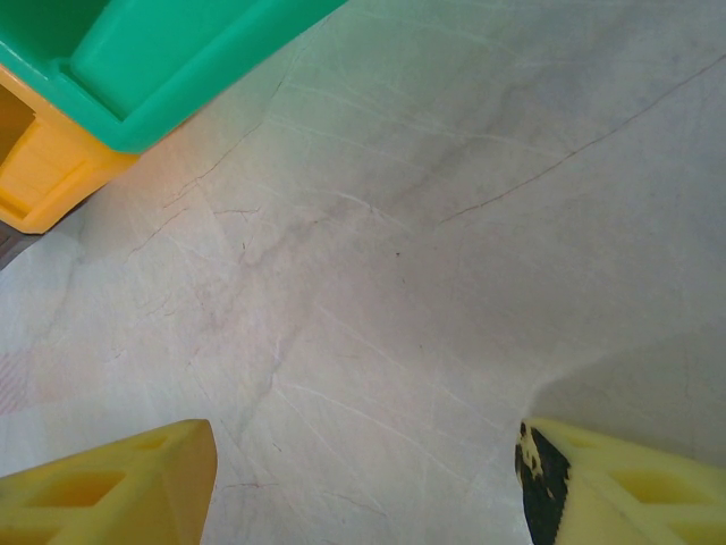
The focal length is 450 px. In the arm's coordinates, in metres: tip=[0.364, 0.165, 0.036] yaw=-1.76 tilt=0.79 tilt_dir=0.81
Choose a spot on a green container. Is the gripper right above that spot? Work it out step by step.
Green container: pixel (129, 67)
Where the gripper would land: (427, 409)
Error right in the picture ≈ -0.058 m
Error up in the picture ≈ 0.087 m
Picture right, in the arm's axes = (cos(yaw), sin(yaw)) = (cos(-1.76), sin(-1.76)) = (-0.188, -0.982)
Picture up, in the arm's axes = (-sin(yaw), cos(yaw)) = (0.982, -0.188)
Move = error right * picture right + error up * picture up = -0.058 * (-0.188, -0.982) + 0.087 * (0.982, -0.188) = (0.096, 0.041) m
Goal = tip + move = (0.364, 0.165) + (0.096, 0.041) = (0.460, 0.206) m
Distance to move = sqrt(0.096^2 + 0.041^2) = 0.104 m
Lined up (within 0.02 m)? 0.104 >= 0.02, so no
